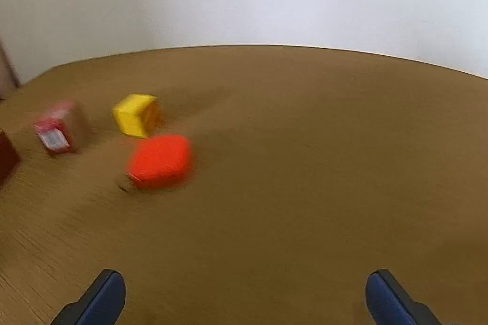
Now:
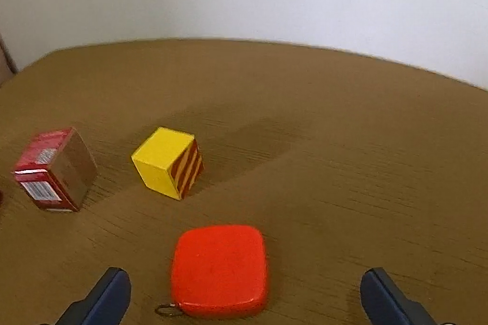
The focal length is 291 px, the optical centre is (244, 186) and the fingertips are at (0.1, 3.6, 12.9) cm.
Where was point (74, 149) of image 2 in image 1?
[78, 112]
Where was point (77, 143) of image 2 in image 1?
[80, 109]
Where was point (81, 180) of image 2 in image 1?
[82, 134]
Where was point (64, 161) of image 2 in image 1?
[71, 118]
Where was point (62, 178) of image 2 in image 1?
[70, 128]
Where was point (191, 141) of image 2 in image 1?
[154, 99]
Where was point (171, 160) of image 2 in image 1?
[140, 109]
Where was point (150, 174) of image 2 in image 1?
[125, 120]
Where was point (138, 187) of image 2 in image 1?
[119, 136]
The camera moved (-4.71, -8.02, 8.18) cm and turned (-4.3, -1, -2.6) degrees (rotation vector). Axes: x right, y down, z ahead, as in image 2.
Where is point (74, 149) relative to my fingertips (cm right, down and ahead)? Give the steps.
Match in image 1: (78, 112)
Lens distortion: too large to triangulate
Depth ≈ 18.4 cm
Right of the camera ≈ -12.3 cm
Down from the camera ≈ -2.7 cm
Offset = (right, down, depth) − fingertips = (-12.3, -2.7, 18.4) − (0.1, 3.6, 12.9) = (-12.4, -6.3, 5.5) cm
Is that point where the fingertips would close? no
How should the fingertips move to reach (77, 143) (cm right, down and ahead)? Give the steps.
Match in image 1: (80, 109)
Lens distortion: too large to triangulate
Depth ≈ 18.7 cm
Right of the camera ≈ -12.3 cm
Down from the camera ≈ -3.1 cm
Offset = (right, down, depth) − fingertips = (-12.3, -3.1, 18.7) − (0.1, 3.6, 12.9) = (-12.4, -6.7, 5.8) cm
Is that point where the fingertips would close? no
